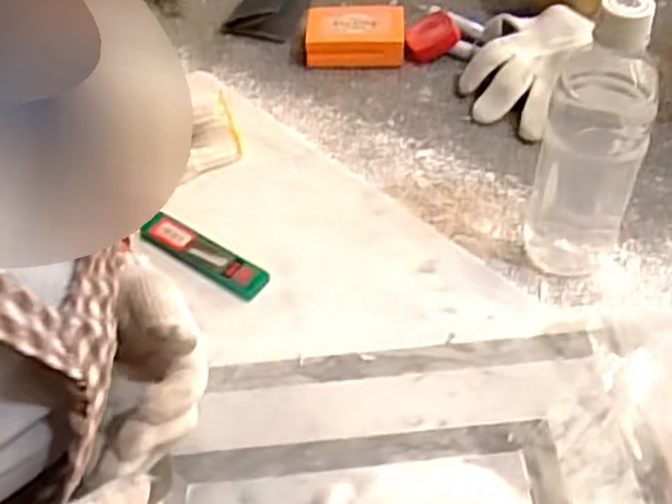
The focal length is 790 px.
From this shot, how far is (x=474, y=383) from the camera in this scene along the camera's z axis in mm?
503

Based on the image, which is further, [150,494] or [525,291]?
[525,291]

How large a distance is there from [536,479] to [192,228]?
1.012 ft

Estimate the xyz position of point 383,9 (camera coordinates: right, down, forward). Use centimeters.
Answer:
(4.5, -23.2, 75.6)

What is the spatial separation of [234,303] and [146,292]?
0.107 m

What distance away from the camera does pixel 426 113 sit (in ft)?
2.338

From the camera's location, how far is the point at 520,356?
0.513 metres

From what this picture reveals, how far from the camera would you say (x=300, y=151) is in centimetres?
67.7

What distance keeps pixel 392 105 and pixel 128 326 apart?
1.157 feet

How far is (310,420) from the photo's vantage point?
49.6 centimetres

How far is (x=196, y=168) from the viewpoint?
652 millimetres

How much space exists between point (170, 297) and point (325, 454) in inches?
5.25

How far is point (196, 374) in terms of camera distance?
459mm

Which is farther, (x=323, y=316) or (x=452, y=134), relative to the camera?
(x=452, y=134)

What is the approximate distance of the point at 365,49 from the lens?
2.452 feet

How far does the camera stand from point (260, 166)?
66.0cm

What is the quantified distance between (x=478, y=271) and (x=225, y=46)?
36.9 cm

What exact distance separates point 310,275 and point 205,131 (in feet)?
0.548

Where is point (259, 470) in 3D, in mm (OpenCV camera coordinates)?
(-46, 131, 474)

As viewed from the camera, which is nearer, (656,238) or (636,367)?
(636,367)

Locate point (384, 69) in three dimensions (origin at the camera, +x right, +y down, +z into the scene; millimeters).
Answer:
(46, -174, 753)

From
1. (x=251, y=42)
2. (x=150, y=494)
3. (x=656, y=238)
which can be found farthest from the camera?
(x=251, y=42)

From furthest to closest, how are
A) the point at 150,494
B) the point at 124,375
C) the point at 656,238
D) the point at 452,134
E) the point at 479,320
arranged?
the point at 452,134 > the point at 656,238 > the point at 479,320 > the point at 124,375 > the point at 150,494
